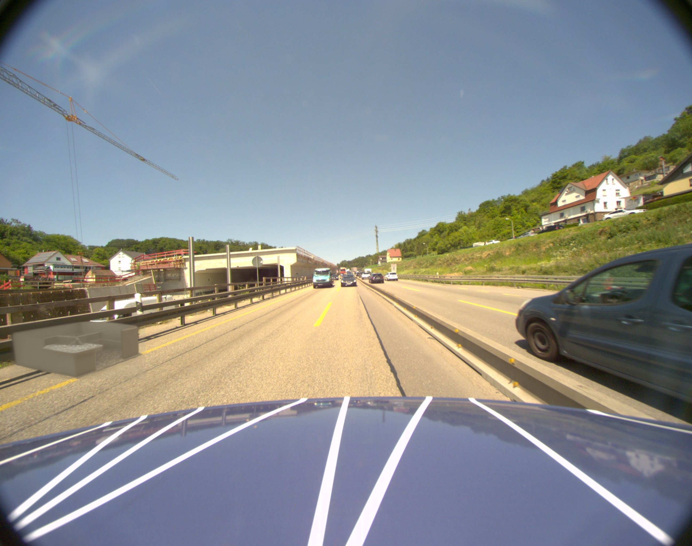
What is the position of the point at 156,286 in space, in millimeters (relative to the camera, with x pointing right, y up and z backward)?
(-30551, -1726, -38824)

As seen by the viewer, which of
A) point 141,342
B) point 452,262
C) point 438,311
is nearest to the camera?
point 141,342

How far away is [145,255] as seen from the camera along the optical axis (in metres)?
42.0

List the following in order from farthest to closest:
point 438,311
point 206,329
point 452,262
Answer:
1. point 452,262
2. point 438,311
3. point 206,329

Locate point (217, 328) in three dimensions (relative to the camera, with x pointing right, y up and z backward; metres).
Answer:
(-4.46, -1.79, -8.31)

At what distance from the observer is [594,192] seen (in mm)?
52752

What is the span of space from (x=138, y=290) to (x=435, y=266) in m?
64.2

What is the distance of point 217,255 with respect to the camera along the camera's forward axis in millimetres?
41000

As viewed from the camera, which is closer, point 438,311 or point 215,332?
point 215,332

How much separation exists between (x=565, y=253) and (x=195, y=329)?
40037 millimetres

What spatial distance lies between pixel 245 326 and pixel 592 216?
74260mm

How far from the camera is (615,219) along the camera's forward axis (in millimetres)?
33506

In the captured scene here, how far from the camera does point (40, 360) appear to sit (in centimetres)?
423

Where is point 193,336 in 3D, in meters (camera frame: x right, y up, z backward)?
(-4.54, -1.78, -7.17)

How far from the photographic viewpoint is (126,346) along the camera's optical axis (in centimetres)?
625

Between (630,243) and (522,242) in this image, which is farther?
(522,242)

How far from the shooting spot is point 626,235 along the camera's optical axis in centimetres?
2632

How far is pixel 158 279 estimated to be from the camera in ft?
135

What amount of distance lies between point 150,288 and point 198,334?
39885mm

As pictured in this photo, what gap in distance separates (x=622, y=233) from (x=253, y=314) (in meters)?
38.4

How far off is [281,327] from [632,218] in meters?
46.5

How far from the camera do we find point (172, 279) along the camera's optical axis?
4119 cm

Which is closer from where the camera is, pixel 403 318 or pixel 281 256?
pixel 403 318
